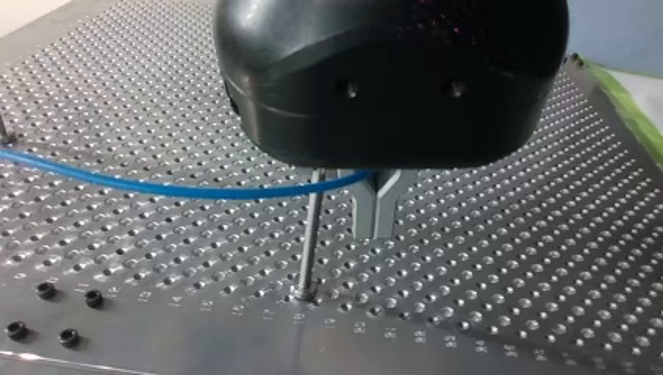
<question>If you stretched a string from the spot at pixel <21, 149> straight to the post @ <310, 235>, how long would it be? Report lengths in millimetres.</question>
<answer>My estimate is 288 millimetres.</answer>
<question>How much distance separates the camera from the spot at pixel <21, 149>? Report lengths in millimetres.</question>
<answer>The camera is 411 millimetres from the spot at pixel <21, 149>.</answer>
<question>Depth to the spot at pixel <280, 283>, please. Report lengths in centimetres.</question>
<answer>33.3 centimetres, roughly.</answer>
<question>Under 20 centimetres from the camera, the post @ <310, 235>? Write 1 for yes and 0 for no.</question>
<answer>0</answer>
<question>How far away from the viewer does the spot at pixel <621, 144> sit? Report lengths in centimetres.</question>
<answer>58.4 centimetres from the camera.</answer>
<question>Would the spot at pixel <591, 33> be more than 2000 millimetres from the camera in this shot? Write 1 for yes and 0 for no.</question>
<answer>0</answer>
